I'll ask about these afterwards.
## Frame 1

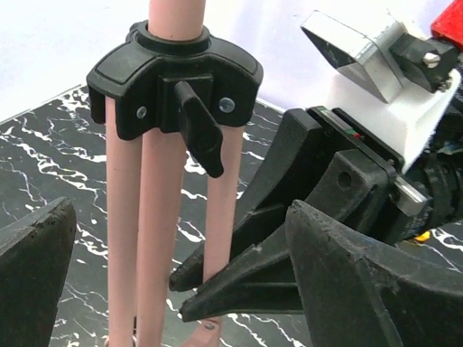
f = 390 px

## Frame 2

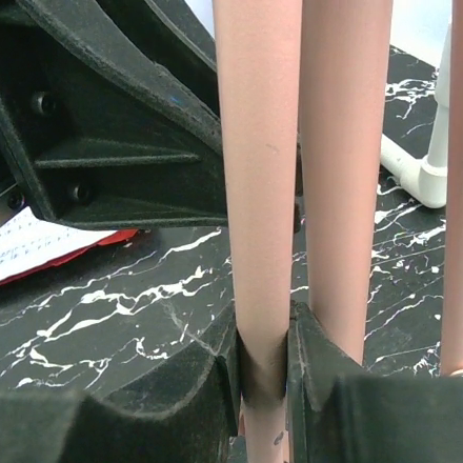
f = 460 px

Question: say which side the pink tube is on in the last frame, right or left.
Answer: right

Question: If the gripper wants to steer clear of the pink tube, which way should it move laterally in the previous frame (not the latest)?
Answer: right

